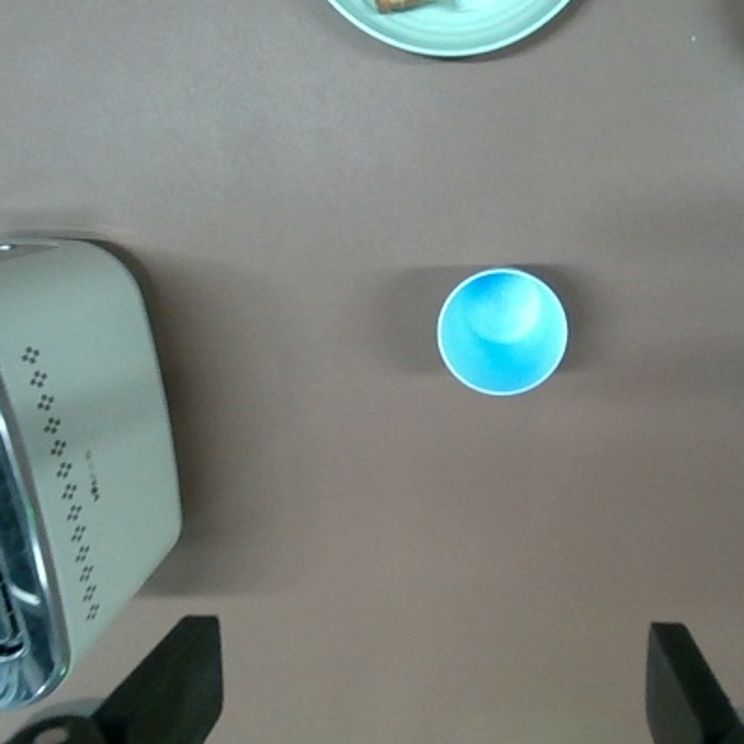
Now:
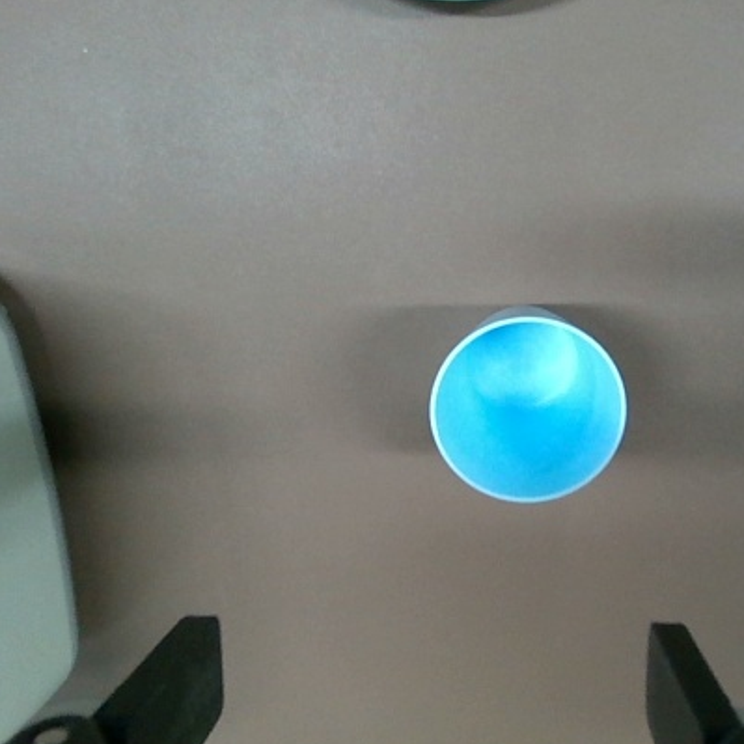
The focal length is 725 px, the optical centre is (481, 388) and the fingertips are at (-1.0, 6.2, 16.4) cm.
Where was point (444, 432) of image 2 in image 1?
[447, 348]
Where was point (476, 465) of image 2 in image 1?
[470, 370]
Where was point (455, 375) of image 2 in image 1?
[454, 310]
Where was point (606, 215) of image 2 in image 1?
[558, 200]
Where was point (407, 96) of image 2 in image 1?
[418, 119]
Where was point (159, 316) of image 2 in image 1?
[242, 277]
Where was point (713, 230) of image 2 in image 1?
[634, 209]
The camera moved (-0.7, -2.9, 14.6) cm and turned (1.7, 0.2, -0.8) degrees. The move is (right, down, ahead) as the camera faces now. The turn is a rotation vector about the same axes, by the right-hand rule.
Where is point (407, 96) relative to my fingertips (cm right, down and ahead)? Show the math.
Same point in image 1: (418, 119)
Lens distortion: small
Without the rotation = (418, 119) rotated by (-1.7, -0.2, 0.8) degrees = (420, 142)
Shift in y = 142 - 96 = 46 px
Pixels from centre = 142 - 388 = -246 px
Depth = (focal length · move down - pixels from centre · move ahead) / shift = (725 · (-2.9) - (-246) · 14.6) / 46 = (-2102.5 - (-3591.6)) / 46 = 1489.1 / 46 = 32.4 cm
Right of the camera = (x - centre x) · depth / focal length = (407 - 481) · 32.4 / 725 = -3.3 cm
Down from the camera = (y - centre y) · depth / focal length = (96 - 388) · 32.4 / 725 = -13.0 cm
Offset = (right, down, depth) - fingertips = (-3.3, -13.0, 32.4) - (-1.0, 6.2, 16.4) = (-2.3, -19.2, 16.0) cm
Would closing now pinch that exact spot? no
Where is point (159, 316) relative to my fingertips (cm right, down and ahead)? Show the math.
Same point in image 1: (242, 277)
Lens distortion: small
Without the rotation = (242, 277) rotated by (-1.7, -0.2, 0.8) degrees = (242, 295)
Shift in x = 242 - 159 = 83 px
Pixels from centre = 242 - 481 = -239 px
Depth = (focal length · move right - pixels from centre · move ahead) / shift = (725 · (-0.7) - (-239) · 14.6) / 83 = (-507.5 - (-3489.4)) / 83 = 2981.9 / 83 = 35.9 cm
Right of the camera ≈ -16.1 cm
Down from the camera ≈ -3.6 cm
Offset = (right, down, depth) - fingertips = (-16.1, -3.6, 35.9) - (-1.0, 6.2, 16.4) = (-15.1, -9.8, 19.5) cm
Would closing now pinch that exact spot? no
